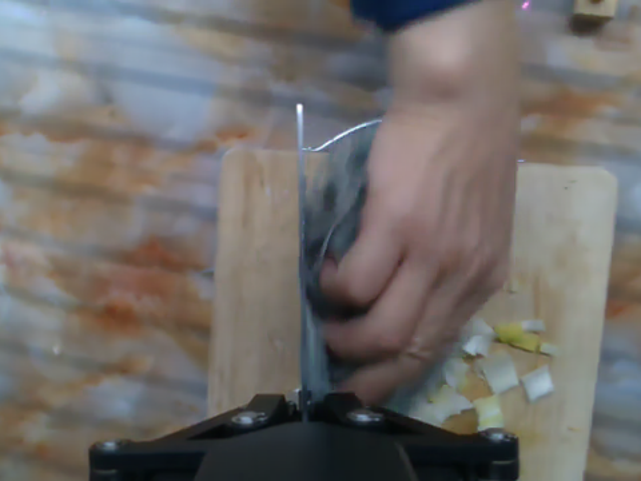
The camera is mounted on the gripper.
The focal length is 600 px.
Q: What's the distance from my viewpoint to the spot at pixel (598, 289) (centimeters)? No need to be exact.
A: Depth: 35 centimeters.
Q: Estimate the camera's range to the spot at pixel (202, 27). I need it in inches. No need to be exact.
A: Around 15 inches.
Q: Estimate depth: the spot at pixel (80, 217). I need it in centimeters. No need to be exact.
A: 41 centimeters from the camera.
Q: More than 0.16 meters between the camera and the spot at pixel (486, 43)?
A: Yep
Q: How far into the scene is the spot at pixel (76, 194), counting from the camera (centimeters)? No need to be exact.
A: About 41 centimeters from the camera.
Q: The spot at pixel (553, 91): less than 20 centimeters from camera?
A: Nope
